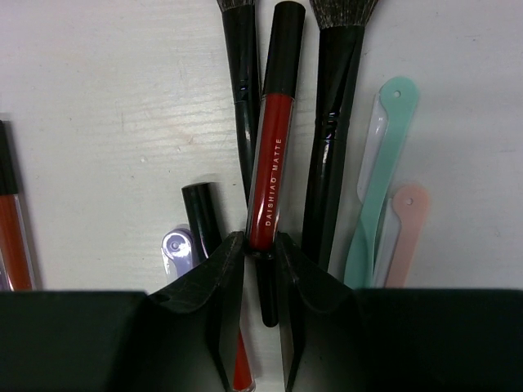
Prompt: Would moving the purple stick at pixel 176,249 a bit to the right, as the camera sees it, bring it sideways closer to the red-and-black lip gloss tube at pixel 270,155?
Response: yes

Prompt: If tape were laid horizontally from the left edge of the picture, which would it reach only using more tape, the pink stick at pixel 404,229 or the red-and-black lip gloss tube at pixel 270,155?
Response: the pink stick

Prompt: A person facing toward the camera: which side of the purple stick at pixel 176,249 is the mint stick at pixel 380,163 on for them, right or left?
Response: left

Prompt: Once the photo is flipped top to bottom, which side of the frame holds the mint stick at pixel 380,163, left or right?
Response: right

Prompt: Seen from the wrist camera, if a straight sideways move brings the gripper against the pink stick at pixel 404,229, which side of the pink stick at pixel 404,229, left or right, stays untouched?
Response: right

